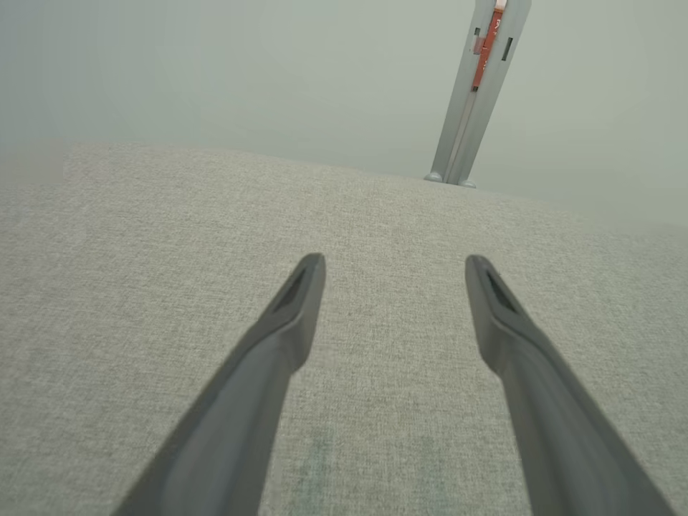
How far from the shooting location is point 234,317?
20.5 cm

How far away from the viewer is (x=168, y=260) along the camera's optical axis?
235 millimetres

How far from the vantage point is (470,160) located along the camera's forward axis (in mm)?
658

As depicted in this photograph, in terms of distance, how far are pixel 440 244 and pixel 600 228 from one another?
198mm

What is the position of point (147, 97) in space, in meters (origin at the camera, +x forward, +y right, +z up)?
(0.641, -0.347, 0.286)

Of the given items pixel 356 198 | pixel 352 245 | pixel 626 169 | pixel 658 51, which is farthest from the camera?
pixel 626 169

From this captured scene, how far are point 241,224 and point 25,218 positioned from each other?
0.484ft

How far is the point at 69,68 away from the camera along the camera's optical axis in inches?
24.29

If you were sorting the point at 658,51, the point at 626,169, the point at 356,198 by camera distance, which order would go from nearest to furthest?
the point at 356,198
the point at 658,51
the point at 626,169

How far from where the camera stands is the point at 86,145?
0.361 metres

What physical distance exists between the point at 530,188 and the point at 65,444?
762mm

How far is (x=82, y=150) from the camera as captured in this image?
352mm

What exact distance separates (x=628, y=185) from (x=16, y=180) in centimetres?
94.0

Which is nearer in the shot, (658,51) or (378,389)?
(378,389)

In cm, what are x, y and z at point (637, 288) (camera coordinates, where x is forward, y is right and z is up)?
(25.6, 24.0, -2.6)

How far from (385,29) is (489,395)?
22.37 inches

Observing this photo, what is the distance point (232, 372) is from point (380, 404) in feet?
0.397

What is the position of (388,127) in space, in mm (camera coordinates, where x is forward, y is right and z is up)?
(636, 85, 245)

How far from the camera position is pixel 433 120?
62.2cm

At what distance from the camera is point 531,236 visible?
301 millimetres

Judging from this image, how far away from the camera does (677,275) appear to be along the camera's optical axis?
0.915ft

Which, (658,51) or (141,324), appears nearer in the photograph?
(141,324)

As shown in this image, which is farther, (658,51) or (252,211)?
(658,51)
